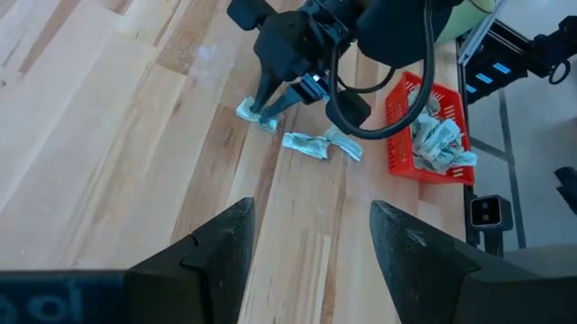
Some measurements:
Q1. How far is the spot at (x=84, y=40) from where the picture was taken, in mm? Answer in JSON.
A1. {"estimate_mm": 312}

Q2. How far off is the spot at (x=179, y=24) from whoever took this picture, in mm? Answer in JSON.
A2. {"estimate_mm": 363}

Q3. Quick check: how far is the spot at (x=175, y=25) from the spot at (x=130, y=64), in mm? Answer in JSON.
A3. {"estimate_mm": 80}

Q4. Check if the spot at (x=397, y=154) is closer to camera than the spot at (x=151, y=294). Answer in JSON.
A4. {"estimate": false}

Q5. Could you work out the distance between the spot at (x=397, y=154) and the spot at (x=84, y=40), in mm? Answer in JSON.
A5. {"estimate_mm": 398}

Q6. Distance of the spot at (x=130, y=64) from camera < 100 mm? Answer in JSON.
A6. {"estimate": false}

